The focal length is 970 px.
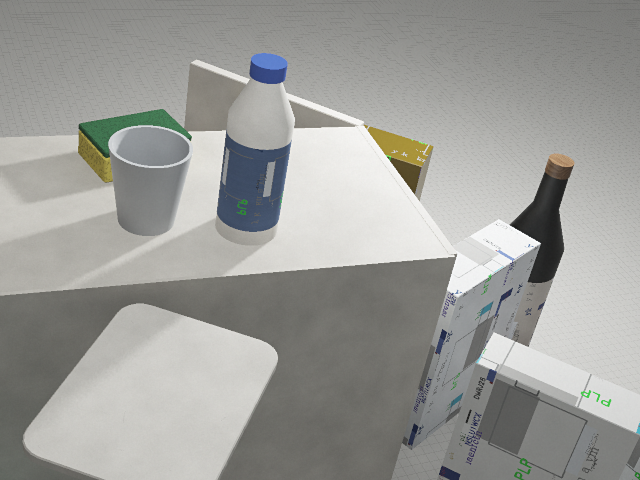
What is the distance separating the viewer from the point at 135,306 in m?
0.790

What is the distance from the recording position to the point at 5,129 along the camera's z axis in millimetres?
1565

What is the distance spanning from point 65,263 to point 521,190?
3.397 feet

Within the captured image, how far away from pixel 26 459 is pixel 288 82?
113.5 cm

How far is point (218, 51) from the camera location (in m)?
1.933

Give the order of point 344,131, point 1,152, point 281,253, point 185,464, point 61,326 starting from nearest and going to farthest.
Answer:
point 185,464 < point 61,326 < point 281,253 < point 1,152 < point 344,131

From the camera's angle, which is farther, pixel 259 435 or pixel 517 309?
pixel 517 309

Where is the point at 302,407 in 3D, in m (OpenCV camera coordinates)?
(-0.017, 0.164, 0.951)

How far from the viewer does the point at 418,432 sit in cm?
111.6

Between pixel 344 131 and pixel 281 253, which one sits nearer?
pixel 281 253

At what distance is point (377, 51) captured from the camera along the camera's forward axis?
205.7cm

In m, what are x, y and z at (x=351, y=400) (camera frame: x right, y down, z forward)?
(0.031, 0.160, 0.970)

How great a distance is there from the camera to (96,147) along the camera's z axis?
899 millimetres

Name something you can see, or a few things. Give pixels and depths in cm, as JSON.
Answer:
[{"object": "bottle", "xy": [256, 155], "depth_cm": 80.8}]

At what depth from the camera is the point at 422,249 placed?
90.0 cm

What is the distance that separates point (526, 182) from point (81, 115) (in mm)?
771

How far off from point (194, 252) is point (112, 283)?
0.083 meters

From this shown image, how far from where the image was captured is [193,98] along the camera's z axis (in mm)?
1165
